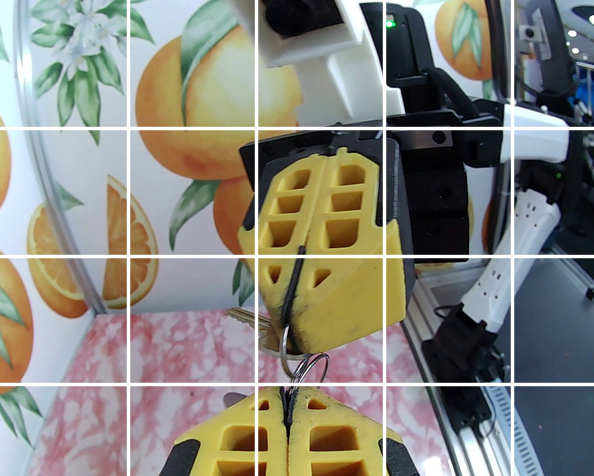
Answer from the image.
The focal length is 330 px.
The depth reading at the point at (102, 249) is 0.653 metres.
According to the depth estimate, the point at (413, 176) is 0.131 metres from the camera.
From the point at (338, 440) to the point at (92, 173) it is 0.685 metres.
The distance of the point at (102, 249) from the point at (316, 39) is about 0.721 metres.
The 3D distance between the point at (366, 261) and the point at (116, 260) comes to 0.732 metres.
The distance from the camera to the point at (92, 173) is 0.568 metres.
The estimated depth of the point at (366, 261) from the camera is 0.082 metres.
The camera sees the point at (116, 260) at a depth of 0.670 metres.
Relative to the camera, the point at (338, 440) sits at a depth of 0.071 metres.
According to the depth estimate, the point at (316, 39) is 0.101 metres from the camera.
